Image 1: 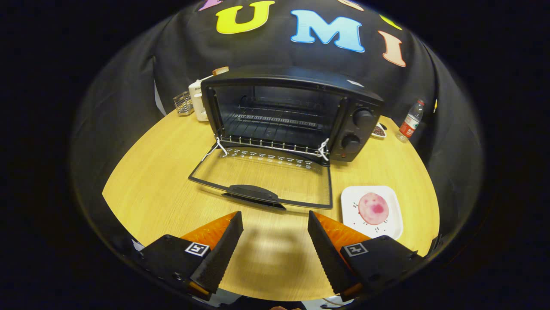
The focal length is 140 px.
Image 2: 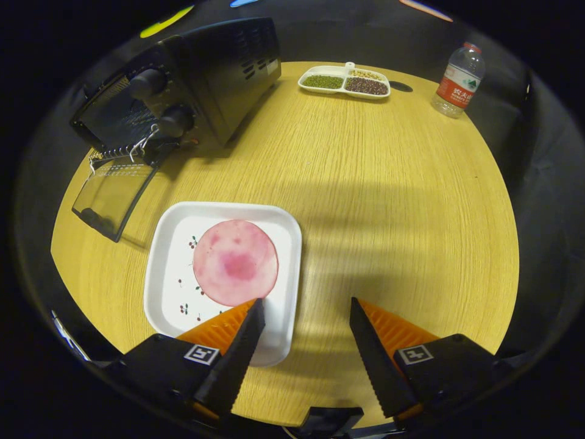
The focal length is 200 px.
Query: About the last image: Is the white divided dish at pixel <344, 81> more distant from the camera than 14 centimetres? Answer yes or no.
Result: yes
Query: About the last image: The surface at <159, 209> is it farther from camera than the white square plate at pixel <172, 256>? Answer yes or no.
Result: yes
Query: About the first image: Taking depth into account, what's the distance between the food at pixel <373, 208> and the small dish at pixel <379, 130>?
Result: approx. 37.7 centimetres
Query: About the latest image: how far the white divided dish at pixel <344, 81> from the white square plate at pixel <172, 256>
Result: approx. 38.5 centimetres
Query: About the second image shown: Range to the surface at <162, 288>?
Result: approx. 14.4 centimetres
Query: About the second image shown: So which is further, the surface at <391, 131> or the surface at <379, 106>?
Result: the surface at <379, 106>
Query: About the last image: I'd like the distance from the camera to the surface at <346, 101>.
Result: approx. 24.6 centimetres
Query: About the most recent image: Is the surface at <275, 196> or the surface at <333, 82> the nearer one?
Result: the surface at <275, 196>
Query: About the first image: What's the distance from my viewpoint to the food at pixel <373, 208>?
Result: approx. 20.2 centimetres
